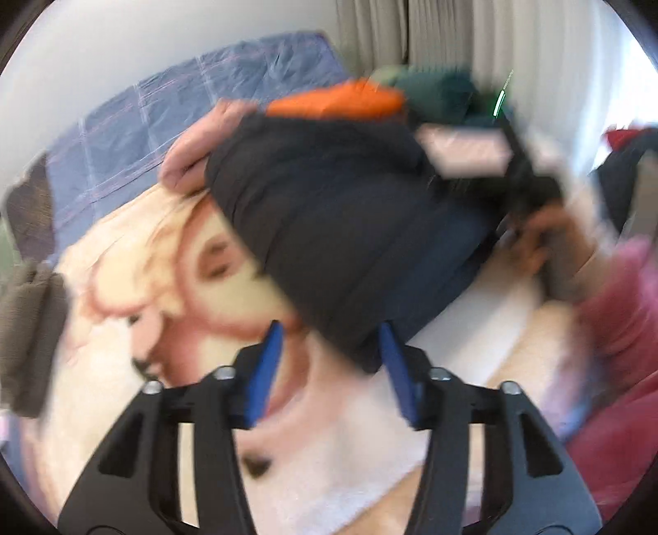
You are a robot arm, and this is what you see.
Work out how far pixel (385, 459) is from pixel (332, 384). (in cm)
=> The distance from pixel (385, 459) to pixel (332, 384) is 6.7 cm.
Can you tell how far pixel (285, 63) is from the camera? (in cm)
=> Pixel (285, 63) has a depth from the camera of 93.0 cm.
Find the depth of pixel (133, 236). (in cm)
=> From the lens, pixel (133, 236) is about 32.6 cm away.
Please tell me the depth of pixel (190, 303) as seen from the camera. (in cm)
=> Pixel (190, 303) is at a depth of 22.8 cm.
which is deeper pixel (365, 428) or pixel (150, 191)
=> Depth comparison of pixel (365, 428) and pixel (150, 191): the farther is pixel (150, 191).
